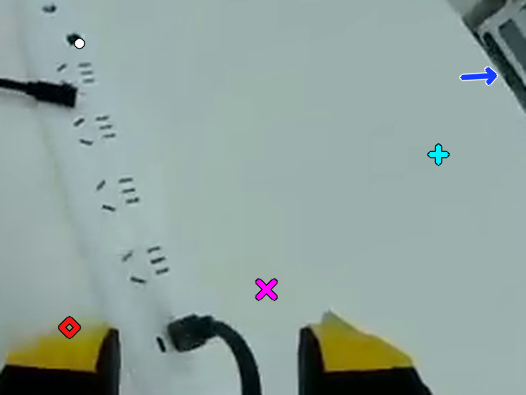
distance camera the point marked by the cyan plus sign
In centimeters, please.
38 centimeters or so.
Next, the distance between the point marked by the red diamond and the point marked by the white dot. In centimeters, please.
The distance is about 18 centimeters.
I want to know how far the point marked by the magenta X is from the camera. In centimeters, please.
24 centimeters, roughly.
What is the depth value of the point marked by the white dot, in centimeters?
Somewhere near 25 centimeters.
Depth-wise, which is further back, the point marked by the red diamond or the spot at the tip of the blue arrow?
My answer is the spot at the tip of the blue arrow.
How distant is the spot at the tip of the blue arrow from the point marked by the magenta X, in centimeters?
They're about 51 centimeters apart.
